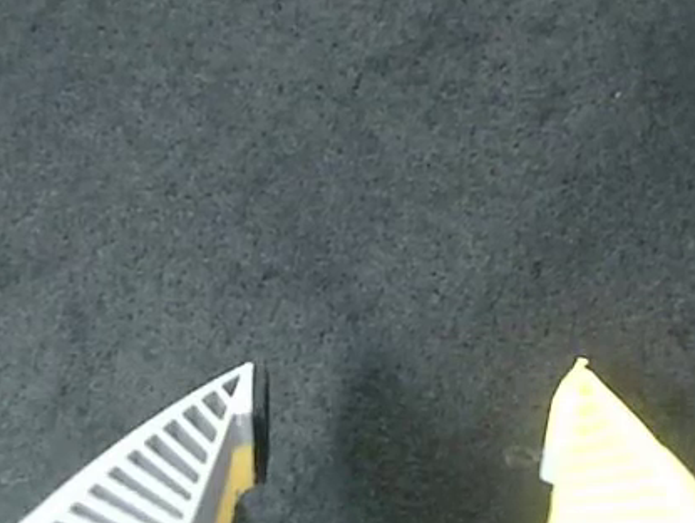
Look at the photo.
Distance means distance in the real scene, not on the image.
the point at <240, 76>–the point at <417, 386> distance: 6.9 cm
the point at <513, 438> depth (from camera): 13.6 cm
camera range to the point at <637, 69>: 14.1 cm
Euclidean distance the point at <602, 62> to the point at <389, 304>: 5.8 cm
range to the point at <602, 62>: 14.2 cm
